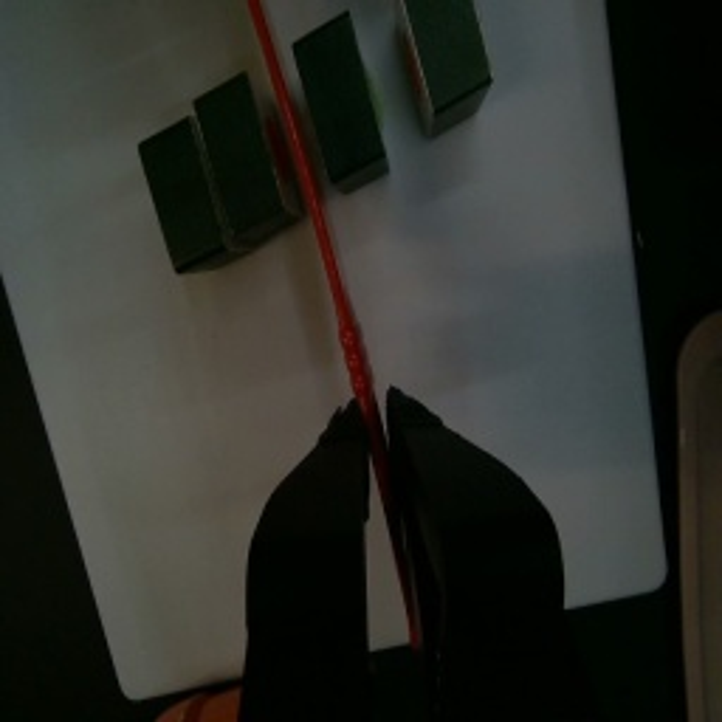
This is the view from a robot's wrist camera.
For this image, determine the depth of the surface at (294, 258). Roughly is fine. Approximately 7 in.
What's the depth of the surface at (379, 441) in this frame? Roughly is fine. 5 in.
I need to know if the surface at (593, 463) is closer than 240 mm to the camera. Yes
